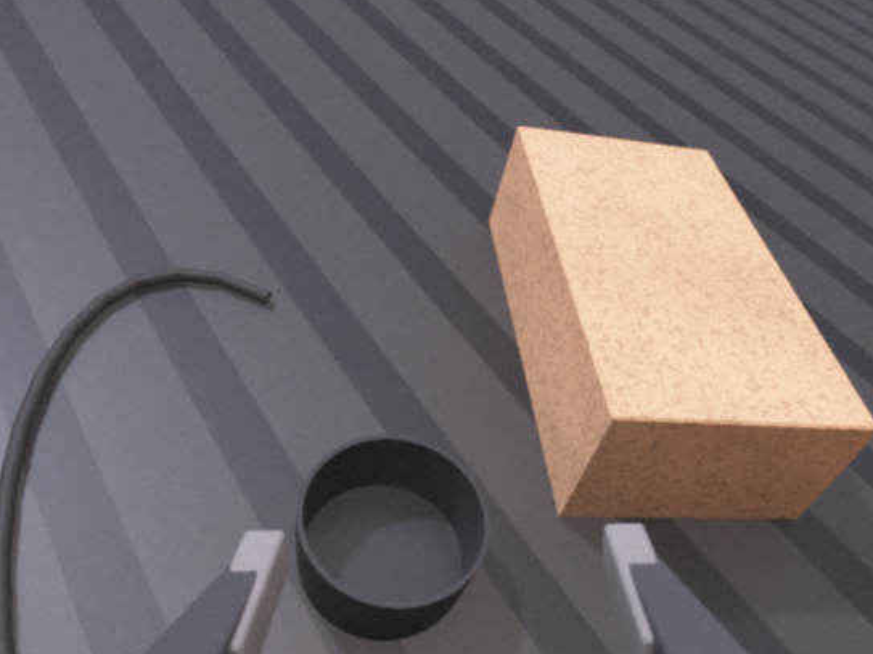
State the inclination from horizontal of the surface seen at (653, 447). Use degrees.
90 degrees
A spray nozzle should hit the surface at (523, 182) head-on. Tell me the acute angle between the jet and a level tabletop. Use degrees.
0 degrees
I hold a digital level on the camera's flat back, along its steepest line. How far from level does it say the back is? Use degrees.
46 degrees
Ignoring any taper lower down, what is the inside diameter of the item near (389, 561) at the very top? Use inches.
2.0 inches
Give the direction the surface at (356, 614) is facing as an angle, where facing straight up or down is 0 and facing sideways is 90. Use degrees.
86 degrees
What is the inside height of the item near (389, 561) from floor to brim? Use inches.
0.9 inches
